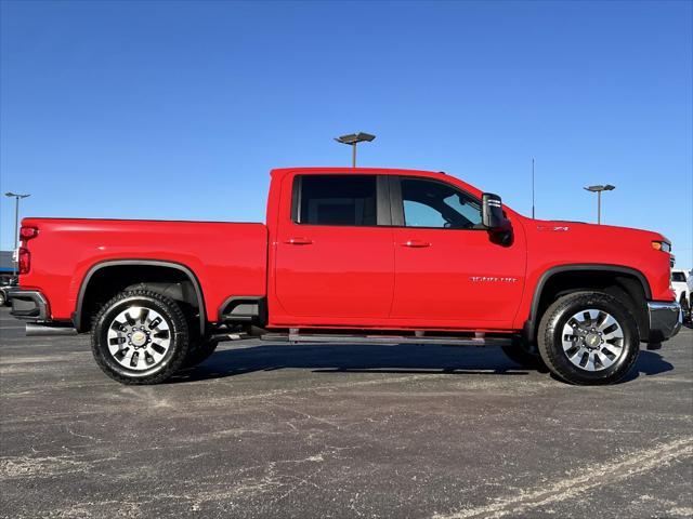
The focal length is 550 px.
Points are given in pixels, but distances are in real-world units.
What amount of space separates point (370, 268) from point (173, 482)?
2937 millimetres

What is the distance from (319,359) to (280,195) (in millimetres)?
2580

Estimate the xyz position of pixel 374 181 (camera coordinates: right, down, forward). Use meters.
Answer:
(0.28, -0.80, 5.66)

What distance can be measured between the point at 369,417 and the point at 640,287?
3.37 meters

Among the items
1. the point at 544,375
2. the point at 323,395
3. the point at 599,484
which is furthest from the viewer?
the point at 544,375

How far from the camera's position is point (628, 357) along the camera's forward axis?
535 cm

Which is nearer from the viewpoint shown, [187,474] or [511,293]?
[187,474]

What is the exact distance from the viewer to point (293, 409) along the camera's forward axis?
4340 millimetres

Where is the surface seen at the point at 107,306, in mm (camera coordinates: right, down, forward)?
(-2288, 451, 5289)

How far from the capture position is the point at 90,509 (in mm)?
2482

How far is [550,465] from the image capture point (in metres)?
3.07

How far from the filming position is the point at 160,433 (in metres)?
3.68

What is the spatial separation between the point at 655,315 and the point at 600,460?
9.25 ft

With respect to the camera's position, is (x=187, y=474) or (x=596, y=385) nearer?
(x=187, y=474)

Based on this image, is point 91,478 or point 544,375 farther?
point 544,375

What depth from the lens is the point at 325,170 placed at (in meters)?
5.73

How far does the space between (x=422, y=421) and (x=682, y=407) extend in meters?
2.29

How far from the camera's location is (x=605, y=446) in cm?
343

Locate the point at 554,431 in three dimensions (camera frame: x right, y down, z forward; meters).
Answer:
(1.41, 1.17, 3.74)

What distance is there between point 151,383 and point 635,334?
4713 millimetres

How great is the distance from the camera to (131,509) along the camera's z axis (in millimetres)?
2482

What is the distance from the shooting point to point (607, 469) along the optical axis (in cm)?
300

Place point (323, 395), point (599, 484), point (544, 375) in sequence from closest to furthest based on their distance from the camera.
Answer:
point (599, 484) < point (323, 395) < point (544, 375)
